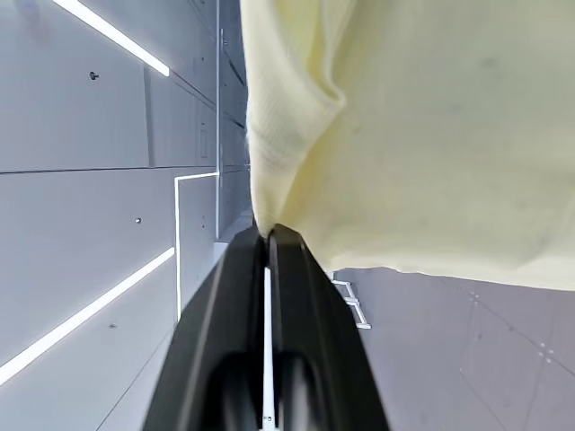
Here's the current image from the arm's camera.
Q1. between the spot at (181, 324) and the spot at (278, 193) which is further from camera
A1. the spot at (278, 193)

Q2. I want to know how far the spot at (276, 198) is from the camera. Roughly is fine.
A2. 0.08 m

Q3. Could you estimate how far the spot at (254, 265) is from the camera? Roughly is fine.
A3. 0.07 m

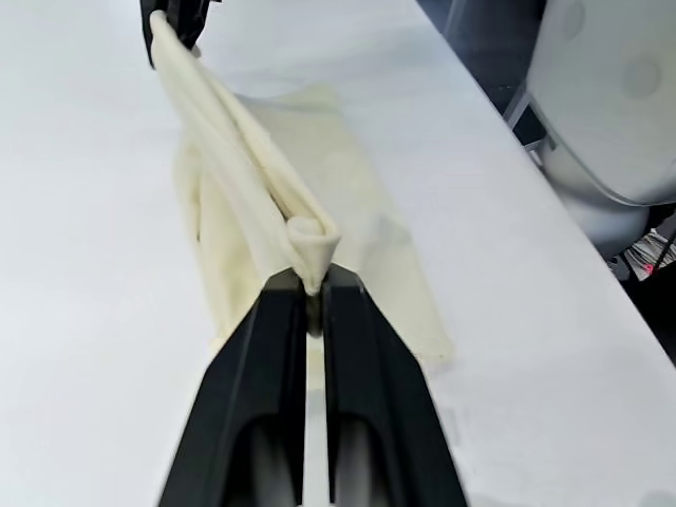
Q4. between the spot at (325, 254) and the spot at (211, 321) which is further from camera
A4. the spot at (211, 321)

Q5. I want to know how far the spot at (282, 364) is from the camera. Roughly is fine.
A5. 0.06 m

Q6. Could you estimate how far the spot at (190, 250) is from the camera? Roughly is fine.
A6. 0.23 m

